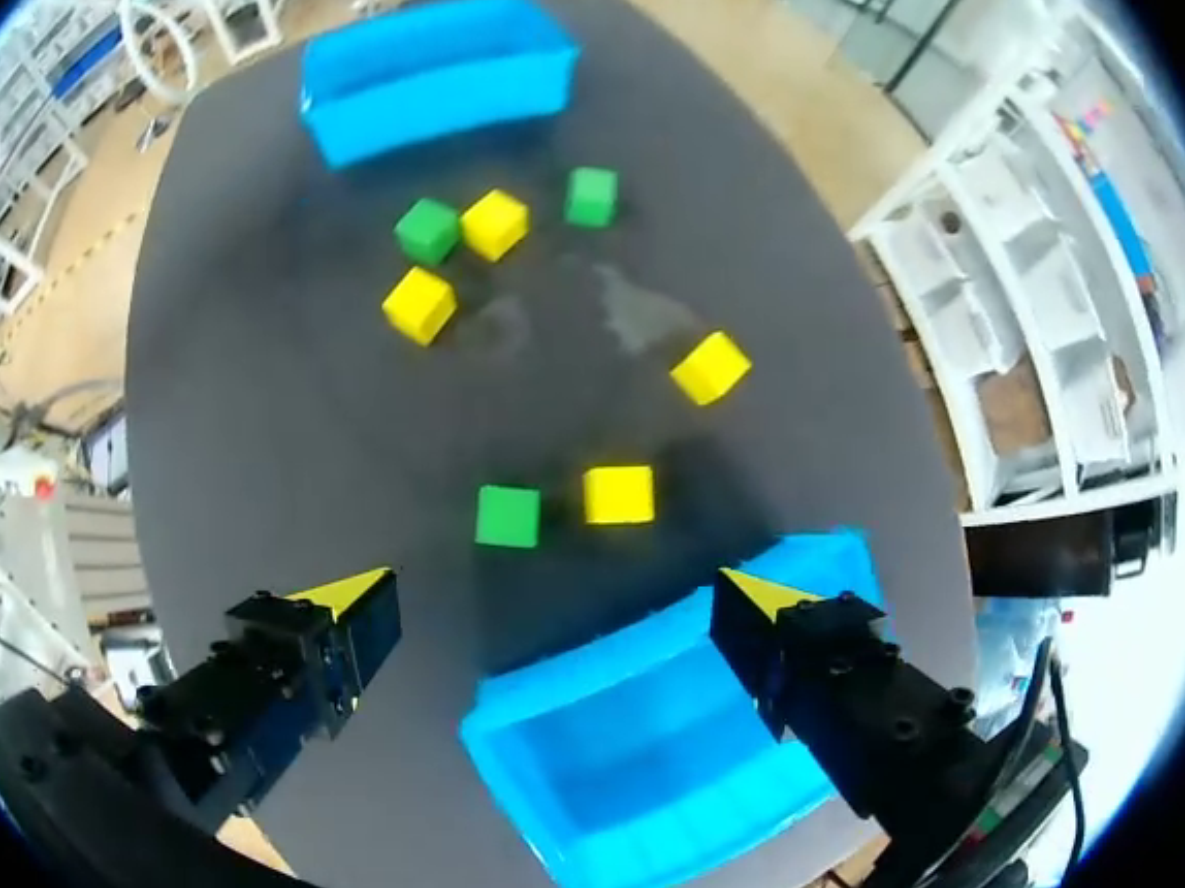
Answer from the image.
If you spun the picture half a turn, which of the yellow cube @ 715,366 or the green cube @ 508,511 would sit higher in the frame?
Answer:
the green cube
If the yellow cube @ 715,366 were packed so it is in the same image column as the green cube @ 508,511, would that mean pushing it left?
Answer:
yes
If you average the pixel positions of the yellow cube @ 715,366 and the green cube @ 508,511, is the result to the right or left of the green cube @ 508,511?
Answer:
right
